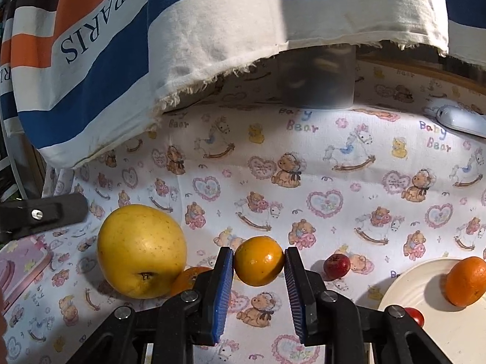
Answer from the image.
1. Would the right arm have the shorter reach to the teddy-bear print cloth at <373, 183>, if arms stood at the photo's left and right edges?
yes
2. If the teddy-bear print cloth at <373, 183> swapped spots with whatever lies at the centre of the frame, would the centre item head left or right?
right
